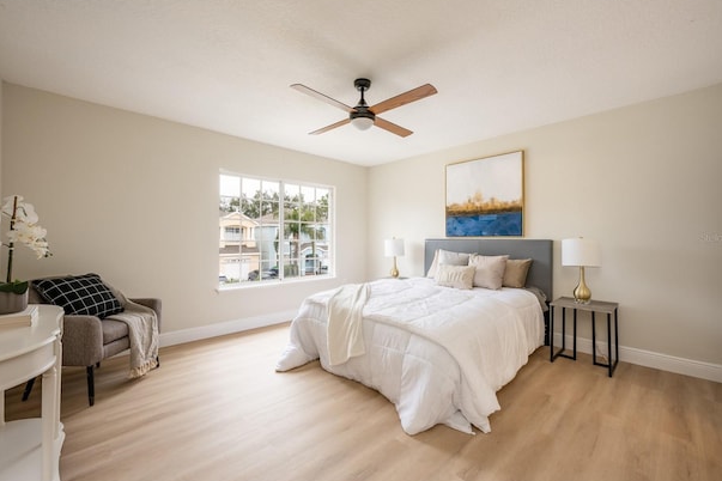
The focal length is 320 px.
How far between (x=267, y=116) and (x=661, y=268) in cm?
418

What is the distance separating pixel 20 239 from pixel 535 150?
4473 millimetres

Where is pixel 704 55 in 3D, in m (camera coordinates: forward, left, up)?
(2.26, -2.48, 1.34)

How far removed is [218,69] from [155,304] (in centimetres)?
222

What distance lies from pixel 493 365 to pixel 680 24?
2.50 meters

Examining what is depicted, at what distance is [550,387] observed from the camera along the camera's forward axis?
8.58 feet

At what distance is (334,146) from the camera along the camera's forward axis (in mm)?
4512

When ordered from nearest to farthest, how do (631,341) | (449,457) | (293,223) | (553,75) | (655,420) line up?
(449,457) → (655,420) → (553,75) → (631,341) → (293,223)

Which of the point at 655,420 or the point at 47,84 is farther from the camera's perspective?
the point at 47,84

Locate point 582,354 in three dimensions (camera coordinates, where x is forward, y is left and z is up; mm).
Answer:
(3325, -2327, -1200)

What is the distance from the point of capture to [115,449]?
1870 millimetres

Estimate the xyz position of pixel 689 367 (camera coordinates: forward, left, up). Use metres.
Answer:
(2.83, -2.94, -1.14)

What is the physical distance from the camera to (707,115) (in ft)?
8.99

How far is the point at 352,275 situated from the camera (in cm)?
553

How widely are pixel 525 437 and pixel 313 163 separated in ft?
13.9

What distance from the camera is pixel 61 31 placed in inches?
80.8

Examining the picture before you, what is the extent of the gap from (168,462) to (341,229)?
12.9ft

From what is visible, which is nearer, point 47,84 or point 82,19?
point 82,19

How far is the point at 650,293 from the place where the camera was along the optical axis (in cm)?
302

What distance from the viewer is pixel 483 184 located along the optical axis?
4.17 meters

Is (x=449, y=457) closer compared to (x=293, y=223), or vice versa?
(x=449, y=457)

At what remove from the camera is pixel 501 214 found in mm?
4010

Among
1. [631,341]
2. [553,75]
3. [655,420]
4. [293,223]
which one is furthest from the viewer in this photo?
[293,223]
